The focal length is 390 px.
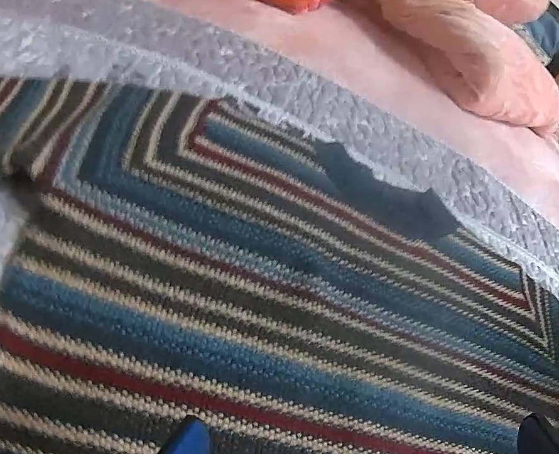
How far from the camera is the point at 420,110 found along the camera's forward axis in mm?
610

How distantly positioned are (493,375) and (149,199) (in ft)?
1.084

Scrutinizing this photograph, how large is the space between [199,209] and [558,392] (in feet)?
1.314

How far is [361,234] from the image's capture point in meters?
0.340

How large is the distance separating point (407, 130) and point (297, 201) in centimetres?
29.3

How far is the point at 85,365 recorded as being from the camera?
0.191m

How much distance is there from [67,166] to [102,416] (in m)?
0.172

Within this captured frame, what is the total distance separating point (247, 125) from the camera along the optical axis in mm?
371

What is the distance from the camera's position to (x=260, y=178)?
32.9 cm

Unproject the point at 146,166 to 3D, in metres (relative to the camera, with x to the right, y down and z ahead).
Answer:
(-0.103, -0.049, 0.283)

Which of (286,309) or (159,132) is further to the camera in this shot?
(159,132)

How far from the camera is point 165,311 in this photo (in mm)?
229

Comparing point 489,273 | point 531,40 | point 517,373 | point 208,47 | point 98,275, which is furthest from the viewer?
point 531,40

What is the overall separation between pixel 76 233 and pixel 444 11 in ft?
2.609

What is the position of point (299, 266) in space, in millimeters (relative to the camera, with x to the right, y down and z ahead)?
(15, 30, 289)

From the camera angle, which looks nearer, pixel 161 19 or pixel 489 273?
pixel 489 273

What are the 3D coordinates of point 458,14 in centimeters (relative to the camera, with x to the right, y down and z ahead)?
(34.0, -47.7, 67.3)

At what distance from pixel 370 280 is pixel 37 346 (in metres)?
0.254

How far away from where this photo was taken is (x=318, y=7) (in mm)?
734

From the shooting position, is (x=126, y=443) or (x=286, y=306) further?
(x=286, y=306)

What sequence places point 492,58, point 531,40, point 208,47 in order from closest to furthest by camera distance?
1. point 208,47
2. point 492,58
3. point 531,40

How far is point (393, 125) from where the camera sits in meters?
0.529

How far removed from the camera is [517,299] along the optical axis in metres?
0.377
